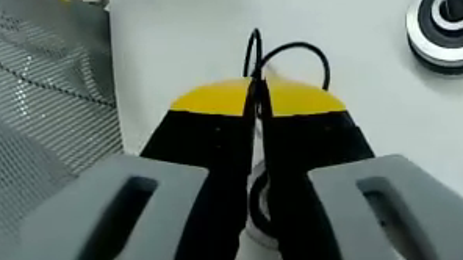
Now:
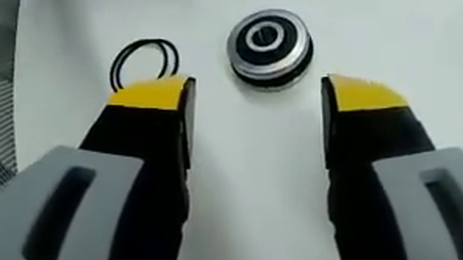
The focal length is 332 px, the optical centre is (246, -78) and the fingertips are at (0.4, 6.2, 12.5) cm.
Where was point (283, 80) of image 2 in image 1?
out of view
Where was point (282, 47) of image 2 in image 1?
out of view
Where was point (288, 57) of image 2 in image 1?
out of view
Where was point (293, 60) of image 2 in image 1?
out of view
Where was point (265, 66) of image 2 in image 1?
[459, 48]
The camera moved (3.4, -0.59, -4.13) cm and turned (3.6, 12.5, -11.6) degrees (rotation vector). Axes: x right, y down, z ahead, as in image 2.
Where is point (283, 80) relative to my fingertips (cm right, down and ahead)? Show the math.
In image 1: out of view, so can't triangulate
Depth ~ 14.4 cm
Right of the camera ~ 1.7 cm
Down from the camera ~ 7.5 cm
Offset = (right, down, depth) - fingertips = (1.7, 7.5, 14.4) - (0.4, 6.2, 12.5) = (1.3, 1.3, 1.9) cm
Between the fingers? no
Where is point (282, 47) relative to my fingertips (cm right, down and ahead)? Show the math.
In image 1: out of view, so can't triangulate
Depth ~ 14.9 cm
Right of the camera ~ 1.7 cm
Down from the camera ~ 6.0 cm
Offset = (right, down, depth) - fingertips = (1.7, 6.0, 14.9) - (0.4, 6.2, 12.5) = (1.3, -0.2, 2.4) cm
Between the fingers? no
